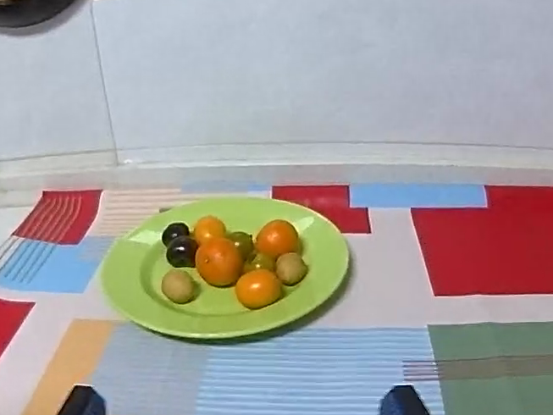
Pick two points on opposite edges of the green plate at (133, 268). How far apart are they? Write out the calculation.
True size: about 21.7 cm
Opposite edges: (101, 274), (348, 261)
Size in the image = sqrt((348 - 101)^2 + (274 - 261)^2) = 247 px
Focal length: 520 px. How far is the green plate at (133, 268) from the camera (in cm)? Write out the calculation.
Distance from the camera = focal length * true size / size in the image = 520 * 21.7 / 247 = 45.7 cm
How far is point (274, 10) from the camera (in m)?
0.492
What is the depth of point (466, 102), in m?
0.513
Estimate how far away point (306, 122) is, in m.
0.555
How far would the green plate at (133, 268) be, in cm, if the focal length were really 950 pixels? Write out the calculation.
Distance from the camera = focal length * true size / size in the image = 950 * 21.7 / 247 = 83.5 cm
